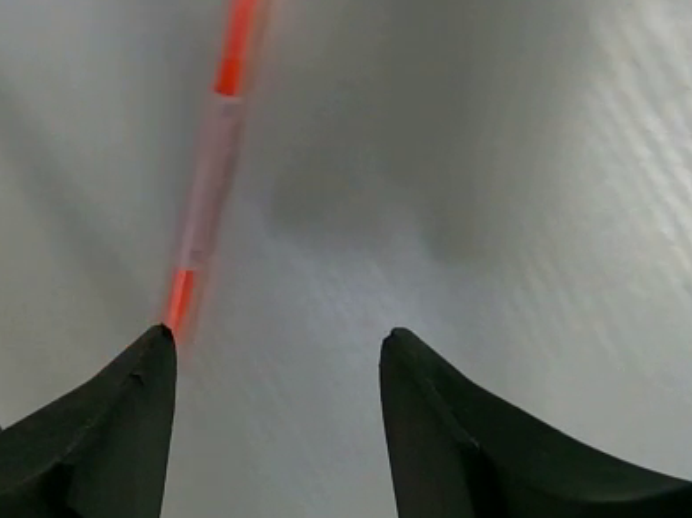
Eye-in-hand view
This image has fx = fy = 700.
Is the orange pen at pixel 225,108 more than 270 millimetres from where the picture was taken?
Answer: No.
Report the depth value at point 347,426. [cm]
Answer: 19.6 centimetres.
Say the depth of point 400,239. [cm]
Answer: 17.2 centimetres.
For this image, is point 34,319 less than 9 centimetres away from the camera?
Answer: No.
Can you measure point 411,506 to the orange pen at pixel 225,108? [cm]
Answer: 10.2 centimetres.
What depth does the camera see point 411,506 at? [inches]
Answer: 4.6 inches.
